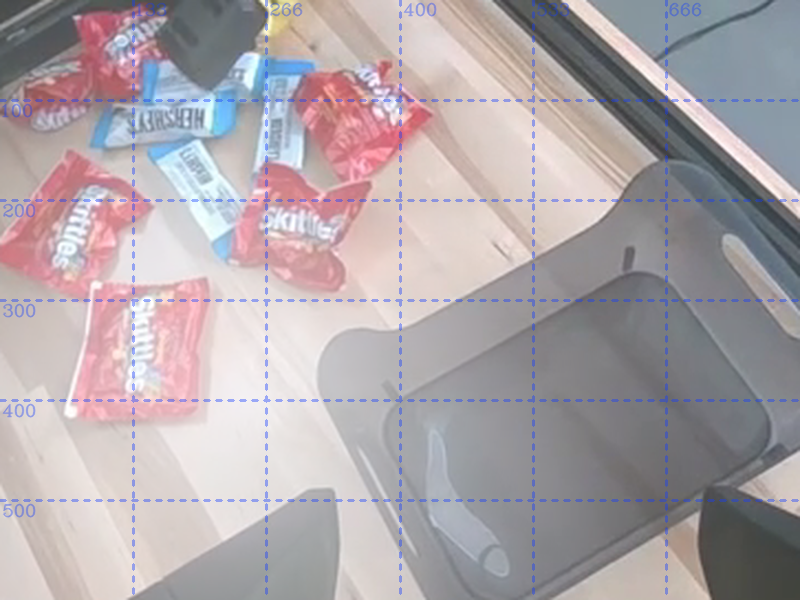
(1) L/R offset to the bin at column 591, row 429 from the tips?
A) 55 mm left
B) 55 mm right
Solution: B)
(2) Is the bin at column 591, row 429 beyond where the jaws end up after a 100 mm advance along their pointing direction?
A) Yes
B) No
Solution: A)
